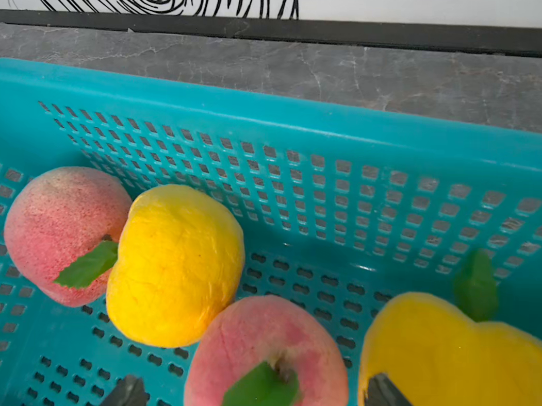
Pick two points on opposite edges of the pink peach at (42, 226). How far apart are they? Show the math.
Physical span ≈ 5.1 cm
Edge pixels: (7, 216), (99, 243)
Span in pixels = √((99 - 7)² + (243 - 216)²) = 96 px
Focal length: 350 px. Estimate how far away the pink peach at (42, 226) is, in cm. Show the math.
Distance = focal length · physical span / span in pixels = 350 · 5.1 / 96 = 18.6 cm
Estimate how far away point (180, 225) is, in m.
0.168
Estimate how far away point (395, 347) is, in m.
0.128
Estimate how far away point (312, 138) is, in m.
0.133
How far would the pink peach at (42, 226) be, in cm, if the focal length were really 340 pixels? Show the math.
Distance = focal length · physical span / span in pixels = 340 · 5.1 / 96 = 18.1 cm
